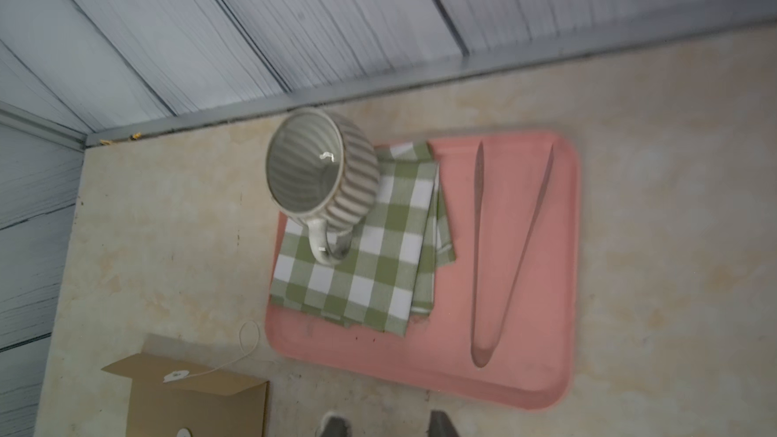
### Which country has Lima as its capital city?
Lima is the capital of Peru.

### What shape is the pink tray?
It is a rectangle with rounded corners.

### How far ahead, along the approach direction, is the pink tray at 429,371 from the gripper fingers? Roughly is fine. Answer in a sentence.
The approach-axis offset between the TCP and the pink tray at 429,371 is 138 millimetres.

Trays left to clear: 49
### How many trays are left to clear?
49 trays

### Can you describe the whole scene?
A pink tray on a mottled beige surface holds a folded green and white checked cloth and a pair of metal tongs, with a striped mug resting at its upper left corner. A brown cardboard item with a string lies at the lower left, and pale grey panelling runs along the top and left.

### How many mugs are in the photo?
There is one mug.

